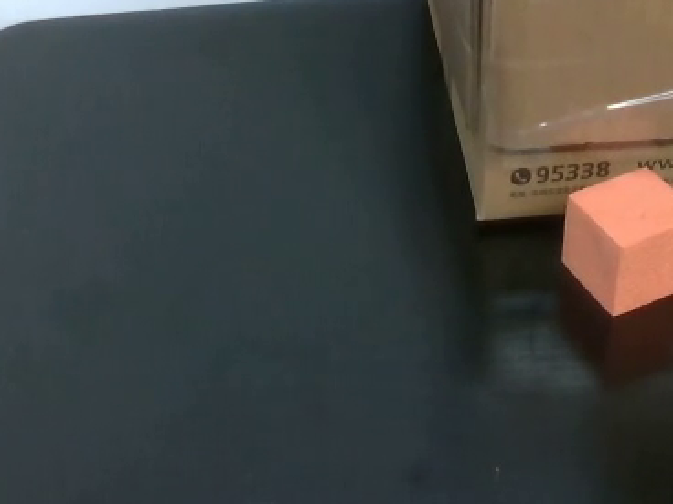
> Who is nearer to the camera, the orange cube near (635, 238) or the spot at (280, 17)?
The orange cube near (635, 238) sits closer.
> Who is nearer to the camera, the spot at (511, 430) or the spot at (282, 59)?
The spot at (511, 430) sits closer.
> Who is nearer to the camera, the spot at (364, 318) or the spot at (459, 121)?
The spot at (364, 318) sits closer.
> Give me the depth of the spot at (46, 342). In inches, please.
Roughly 16.8 inches from the viewpoint.
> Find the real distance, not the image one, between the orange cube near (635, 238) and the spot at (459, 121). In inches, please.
Roughly 4.7 inches.
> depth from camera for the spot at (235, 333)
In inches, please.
Depth: 16.7 inches.
